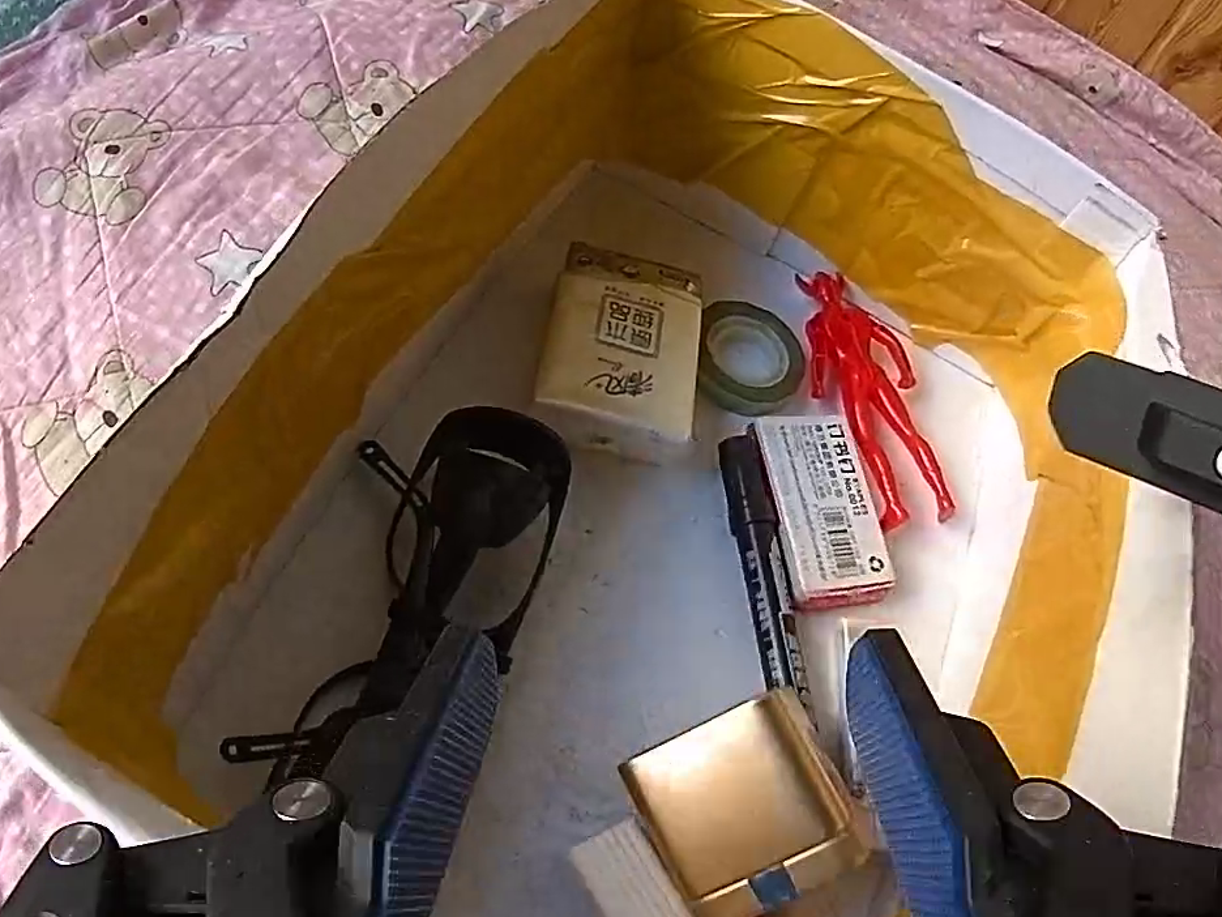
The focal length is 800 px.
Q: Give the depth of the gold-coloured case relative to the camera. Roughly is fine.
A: About 7 in
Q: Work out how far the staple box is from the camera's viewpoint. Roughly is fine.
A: About 11 in
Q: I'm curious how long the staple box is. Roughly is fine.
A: About 3 in
